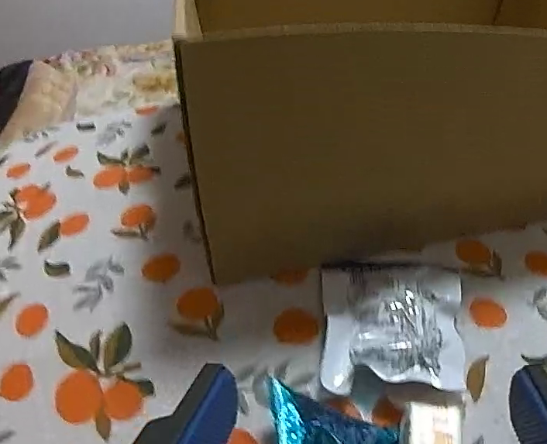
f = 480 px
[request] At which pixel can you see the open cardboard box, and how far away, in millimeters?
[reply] (428, 136), 197 mm
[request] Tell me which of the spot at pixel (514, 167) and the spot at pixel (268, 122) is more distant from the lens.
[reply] the spot at pixel (514, 167)
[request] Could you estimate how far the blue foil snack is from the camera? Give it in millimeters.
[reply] 147 mm
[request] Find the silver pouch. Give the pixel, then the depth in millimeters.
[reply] (393, 334), 184 mm
